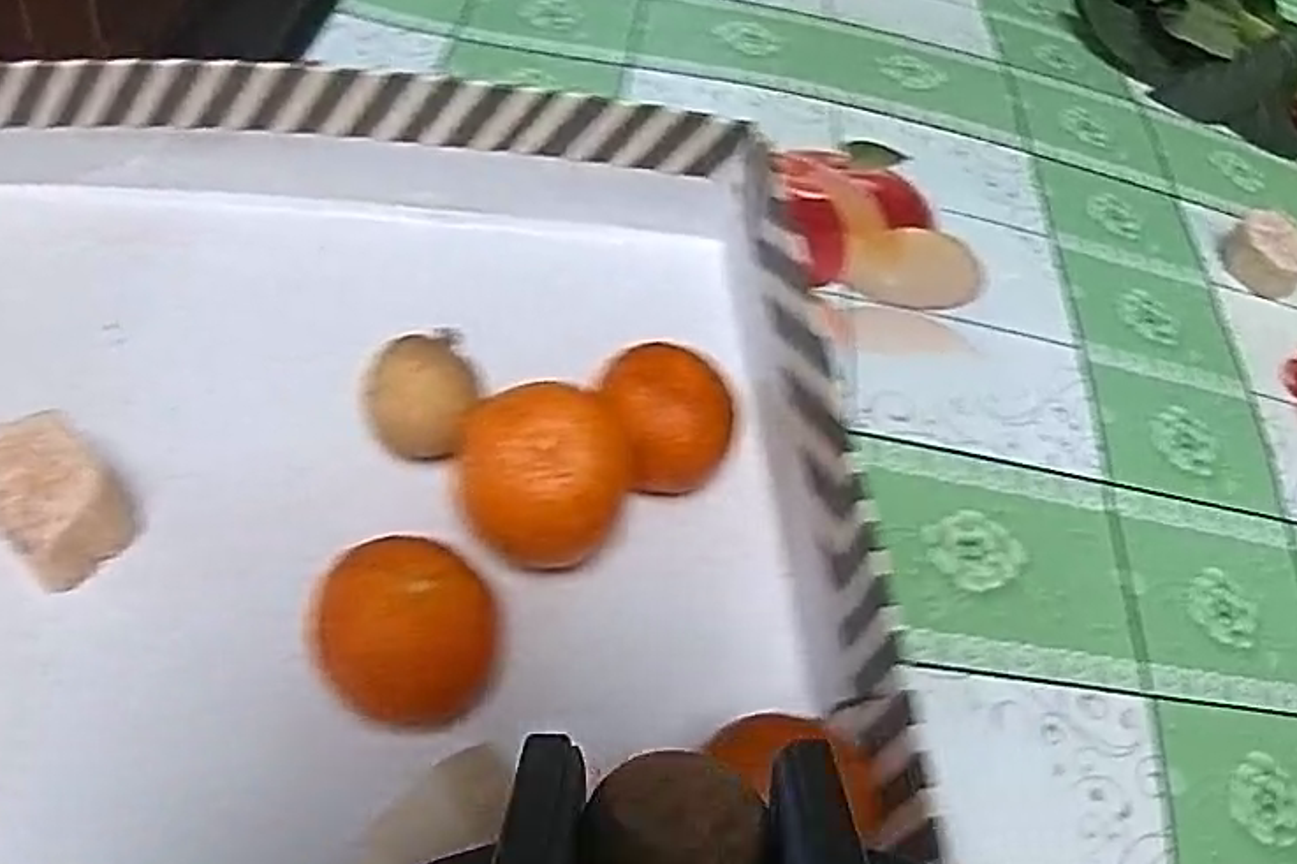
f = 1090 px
A speaker who always confuses left and right asks for 'the left one' of the light brown round fruit at (x=416, y=388) and the dark brown round fruit at (x=669, y=831) in this picture. Which do they actually want, the light brown round fruit at (x=416, y=388) or the dark brown round fruit at (x=669, y=831)?
A) the light brown round fruit B) the dark brown round fruit
B

From the camera's view, to catch the dark brown round fruit at (x=669, y=831) before it topples sideways into the light brown round fruit at (x=416, y=388), put the support on its right or left side?
A) left B) right
A

Reading the photo row by row from the top, which of the light brown round fruit at (x=416, y=388) or the dark brown round fruit at (x=669, y=831) would you reach first?
A) the light brown round fruit B) the dark brown round fruit
A

